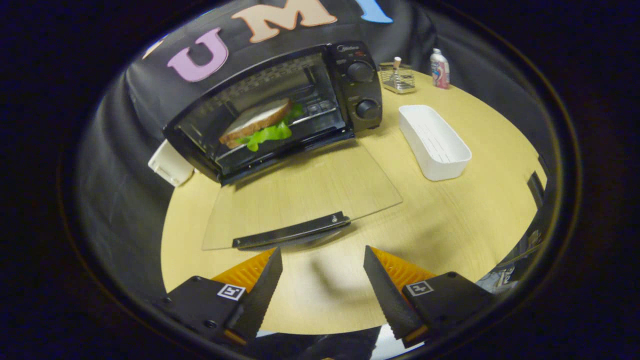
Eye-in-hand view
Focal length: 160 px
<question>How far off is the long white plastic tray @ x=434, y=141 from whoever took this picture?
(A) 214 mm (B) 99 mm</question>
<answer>A</answer>
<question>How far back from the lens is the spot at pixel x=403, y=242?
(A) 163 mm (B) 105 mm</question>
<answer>A</answer>
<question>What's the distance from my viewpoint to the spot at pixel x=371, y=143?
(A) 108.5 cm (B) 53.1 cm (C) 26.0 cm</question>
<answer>C</answer>
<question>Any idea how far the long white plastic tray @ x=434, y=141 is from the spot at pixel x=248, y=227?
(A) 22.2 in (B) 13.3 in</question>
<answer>B</answer>
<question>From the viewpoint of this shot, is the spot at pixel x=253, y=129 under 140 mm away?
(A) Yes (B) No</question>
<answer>B</answer>
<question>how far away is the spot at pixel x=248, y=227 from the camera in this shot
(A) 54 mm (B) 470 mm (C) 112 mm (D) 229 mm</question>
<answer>D</answer>
